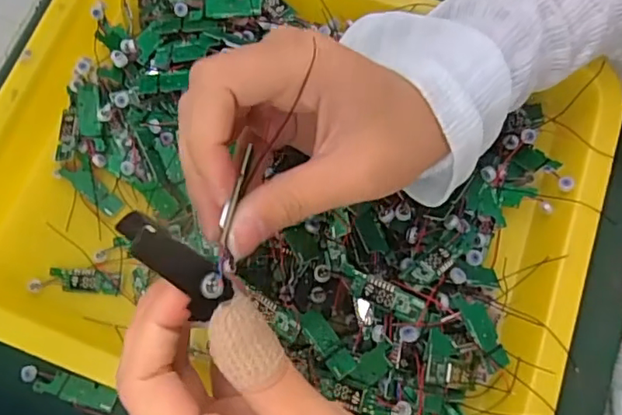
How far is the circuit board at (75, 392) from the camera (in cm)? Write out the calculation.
Edge pixels: (38, 377), (116, 404)
Actual size ≈ 4.4 cm
Size in the image = √((116 - 38)² + (404 - 377)²) = 83 px
Focal length ≈ 560 px
Distance from the camera = focal length · actual size / size in the image = 560 · 4.4 / 83 = 29.7 cm
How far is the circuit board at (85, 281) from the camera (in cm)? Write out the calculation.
Edge pixels: (50, 276), (121, 281)
Actual size ≈ 3.9 cm
Size in the image = √((121 - 50)² + (281 - 276)²) = 71 px
Distance from the camera = focal length · actual size / size in the image = 560 · 3.9 / 71 = 30.8 cm
